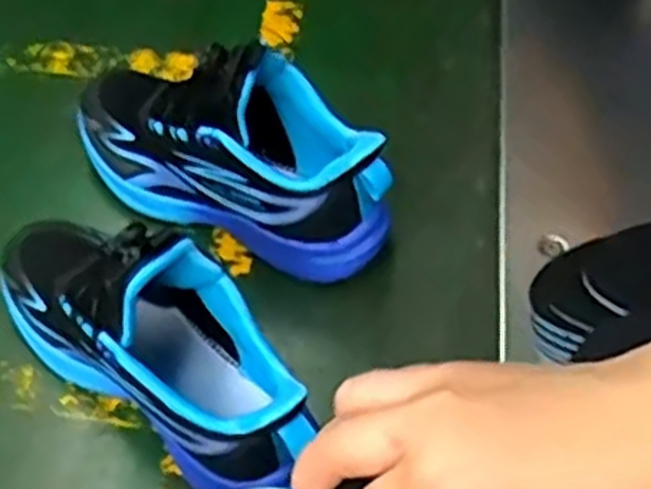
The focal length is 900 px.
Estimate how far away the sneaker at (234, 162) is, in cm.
62.1
